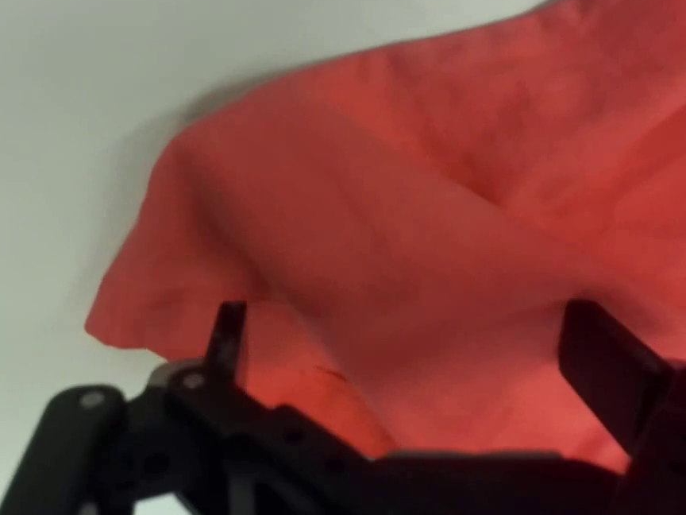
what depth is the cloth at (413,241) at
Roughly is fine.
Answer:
6 inches or so.
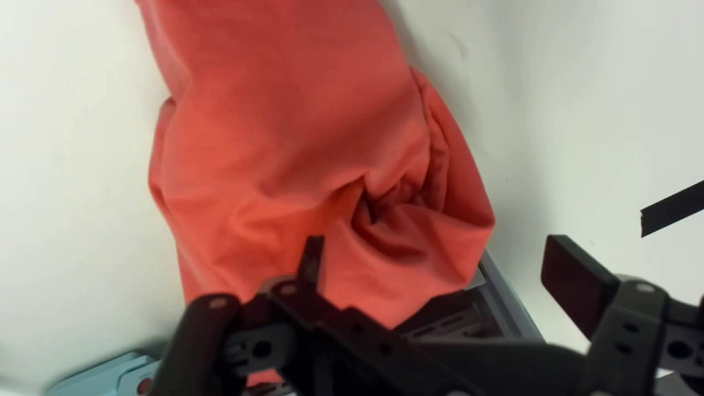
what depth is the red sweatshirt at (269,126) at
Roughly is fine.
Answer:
7 inches or so.
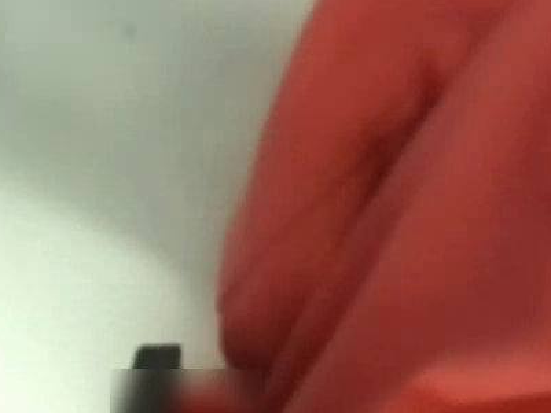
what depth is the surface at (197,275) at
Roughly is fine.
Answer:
7 inches or so.
